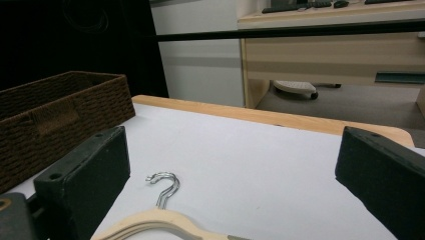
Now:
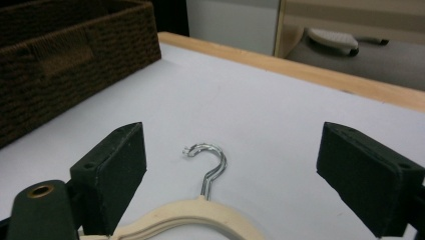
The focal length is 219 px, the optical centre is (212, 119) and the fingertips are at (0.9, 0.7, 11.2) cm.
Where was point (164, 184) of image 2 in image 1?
[130, 204]
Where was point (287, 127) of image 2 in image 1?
[228, 155]
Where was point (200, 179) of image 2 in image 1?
[158, 197]
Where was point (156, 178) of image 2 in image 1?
[125, 202]
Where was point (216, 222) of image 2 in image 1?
[165, 222]
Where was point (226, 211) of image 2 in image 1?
[173, 214]
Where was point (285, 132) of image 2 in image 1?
[226, 158]
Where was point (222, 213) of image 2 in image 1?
[169, 215]
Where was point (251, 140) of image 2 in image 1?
[199, 167]
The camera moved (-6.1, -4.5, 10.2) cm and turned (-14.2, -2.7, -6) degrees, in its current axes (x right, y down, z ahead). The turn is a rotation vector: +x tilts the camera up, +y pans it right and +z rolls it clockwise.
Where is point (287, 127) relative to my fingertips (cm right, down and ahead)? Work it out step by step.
In image 1: (228, 155)
Lens distortion: small
With the camera's turn undone = (228, 155) rotated by (14.2, 2.7, 6) degrees = (237, 102)
Parallax in x = 237 - 287 = -50 px
Pixels from centre = 237 - 212 = 25 px
Depth = (focal length × move right - pixels from centre × move ahead) / parallax = (219 × (-6.1) - 25 × 10.2) / (-50) = (-1335.9 - 255) / (-50) = -1590.9 / (-50) = 31.8 cm
Right of the camera = (x - centre x) × depth / focal length = (287 - 212) × 31.8 / 219 = 10.9 cm
Down from the camera = (y - centre y) × depth / focal length = (127 - 119) × 31.8 / 219 = 1.2 cm
Offset = (right, down, depth) - fingertips = (10.9, 1.2, 31.8) - (0.9, 0.7, 11.2) = (10.0, 0.5, 20.6) cm
If I closed now, would that point be between the fingertips? no
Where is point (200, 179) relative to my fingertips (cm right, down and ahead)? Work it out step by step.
In image 1: (158, 197)
Lens distortion: small
With the camera's turn undone = (158, 197) rotated by (14.2, 2.7, 6) degrees = (167, 134)
Parallax in y = 134 - 179 = -45 px
Pixels from centre = 134 - 119 = 15 px
Depth = (focal length × move down - pixels from centre × move ahead) / parallax = (219 × (-4.5) - 15 × 10.2) / (-45) = (-985.5 - 153) / (-45) = -1138.5 / (-45) = 25.3 cm
Right of the camera = (x - centre x) × depth / focal length = (200 - 212) × 25.3 / 219 = -1.4 cm
Down from the camera = (y - centre y) × depth / focal length = (179 - 119) × 25.3 / 219 = 6.9 cm
Offset = (right, down, depth) - fingertips = (-1.4, 6.9, 25.3) - (0.9, 0.7, 11.2) = (-2.3, 6.2, 14.1) cm
If I closed now, would that point be between the fingertips? no
